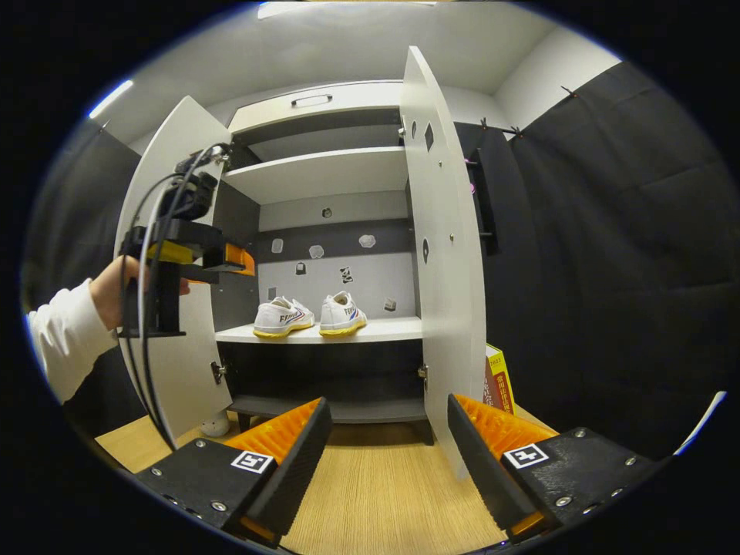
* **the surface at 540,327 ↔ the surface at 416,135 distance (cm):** 95.5
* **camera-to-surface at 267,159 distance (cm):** 74.4
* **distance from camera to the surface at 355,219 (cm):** 79.6
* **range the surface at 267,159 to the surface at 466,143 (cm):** 91.3
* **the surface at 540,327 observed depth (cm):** 83.8
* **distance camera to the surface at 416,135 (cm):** 35.7
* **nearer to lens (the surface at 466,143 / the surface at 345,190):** surface at 345,190
